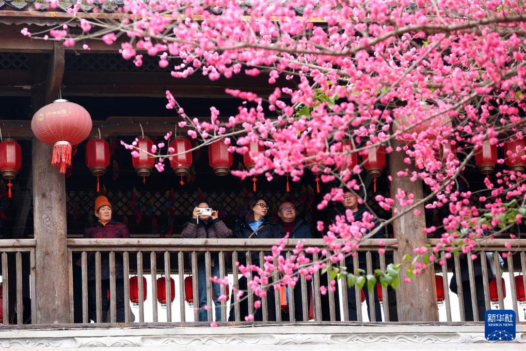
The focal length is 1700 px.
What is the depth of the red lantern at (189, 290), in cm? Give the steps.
Edges: (188, 275), (190, 306)
Real span ≈ 34.5 cm
Apparent span = sqrt((190 - 188)^2 + (306 - 275)^2) = 31 px
Distance = focal length * real span / apparent span = 1700 * 34.5 / 31 = 1891.9 cm
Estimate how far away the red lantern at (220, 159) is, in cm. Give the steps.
Edges: (220, 139), (220, 176)
Real span ≈ 34.0 cm
Apparent span = 176 - 139 = 37 px
Distance = focal length * real span / apparent span = 1700 * 34.0 / 37 = 1562.2 cm
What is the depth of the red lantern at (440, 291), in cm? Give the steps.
Edges: (438, 274), (441, 304)
Real span ≈ 34.7 cm
Apparent span = sqrt((441 - 438)^2 + (304 - 274)^2) = 30 px
Distance = focal length * real span / apparent span = 1700 * 34.7 / 30 = 1966.3 cm
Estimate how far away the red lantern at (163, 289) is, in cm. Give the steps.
Edges: (164, 276), (165, 305)
Real span ≈ 33.3 cm
Apparent span = sqrt((165 - 164)^2 + (305 - 276)^2) = 29 px
Distance = focal length * real span / apparent span = 1700 * 33.3 / 29 = 1952.1 cm
